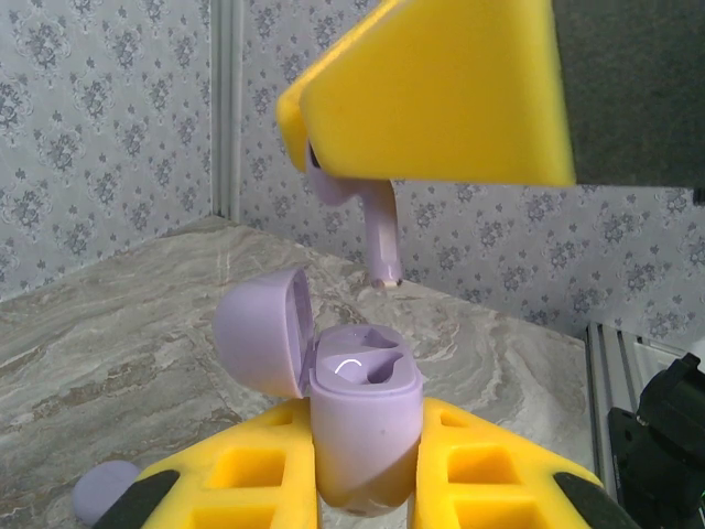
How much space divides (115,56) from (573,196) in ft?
2.30

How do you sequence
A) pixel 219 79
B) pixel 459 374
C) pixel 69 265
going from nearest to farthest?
pixel 459 374, pixel 69 265, pixel 219 79

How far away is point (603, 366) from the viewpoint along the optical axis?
1.983 feet

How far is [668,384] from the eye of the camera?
37.0 cm

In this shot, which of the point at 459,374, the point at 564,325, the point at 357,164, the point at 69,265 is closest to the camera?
the point at 357,164

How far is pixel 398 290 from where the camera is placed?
0.71 meters

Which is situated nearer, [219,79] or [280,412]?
[280,412]

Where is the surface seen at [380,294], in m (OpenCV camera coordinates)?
(0.036, 0.047, 0.691)

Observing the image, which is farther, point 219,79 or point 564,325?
point 219,79

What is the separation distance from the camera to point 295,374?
7.2 cm

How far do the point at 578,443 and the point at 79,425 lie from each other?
20.18 inches

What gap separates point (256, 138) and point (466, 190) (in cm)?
41.7

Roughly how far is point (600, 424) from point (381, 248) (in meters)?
0.55

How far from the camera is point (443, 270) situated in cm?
78.6

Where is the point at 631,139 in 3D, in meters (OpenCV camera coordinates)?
(0.040, -0.018, 0.062)

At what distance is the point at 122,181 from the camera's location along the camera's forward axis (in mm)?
682

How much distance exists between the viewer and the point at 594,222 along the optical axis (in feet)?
2.15

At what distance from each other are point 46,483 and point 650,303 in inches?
30.90

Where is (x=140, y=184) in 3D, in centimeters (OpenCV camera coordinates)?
(-36.3, -13.4, 71.6)

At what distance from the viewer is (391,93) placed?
0.06m

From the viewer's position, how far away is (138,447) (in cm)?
39.2

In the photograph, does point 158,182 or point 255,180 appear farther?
point 255,180

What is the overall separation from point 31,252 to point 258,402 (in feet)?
1.29
